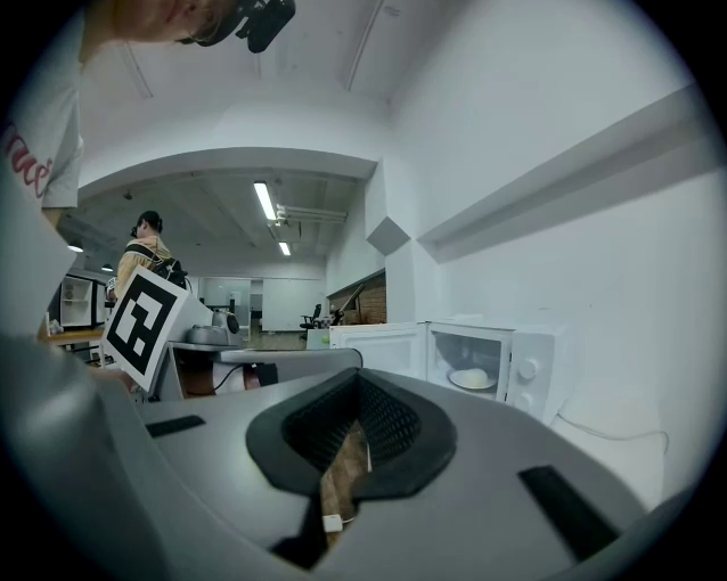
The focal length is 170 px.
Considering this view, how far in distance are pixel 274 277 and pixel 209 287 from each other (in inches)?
92.56

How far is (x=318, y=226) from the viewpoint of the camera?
407.7cm

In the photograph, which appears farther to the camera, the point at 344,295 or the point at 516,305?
the point at 344,295

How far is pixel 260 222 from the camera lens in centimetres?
405.8

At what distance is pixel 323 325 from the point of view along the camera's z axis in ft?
12.77

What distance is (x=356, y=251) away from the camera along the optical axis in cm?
254.1

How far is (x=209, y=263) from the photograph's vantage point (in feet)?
14.63

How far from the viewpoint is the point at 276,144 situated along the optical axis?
34.76 inches

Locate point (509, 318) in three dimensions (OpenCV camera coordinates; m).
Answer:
(0.616, 0.122, 0.596)

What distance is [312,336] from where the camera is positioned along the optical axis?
1689 mm

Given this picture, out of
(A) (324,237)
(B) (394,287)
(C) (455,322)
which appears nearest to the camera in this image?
(C) (455,322)

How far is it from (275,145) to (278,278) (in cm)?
491.8

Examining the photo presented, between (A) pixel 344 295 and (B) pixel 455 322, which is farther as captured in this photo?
(A) pixel 344 295

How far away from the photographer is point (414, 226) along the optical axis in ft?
3.30

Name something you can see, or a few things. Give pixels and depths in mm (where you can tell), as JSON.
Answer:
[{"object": "plate", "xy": [468, 378], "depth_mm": 473}, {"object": "person", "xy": [147, 245]}]

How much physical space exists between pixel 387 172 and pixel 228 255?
232.41 inches

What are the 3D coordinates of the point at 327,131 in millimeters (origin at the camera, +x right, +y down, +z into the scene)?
(-271, -1208, 1003)

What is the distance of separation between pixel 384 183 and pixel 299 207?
245.3 centimetres
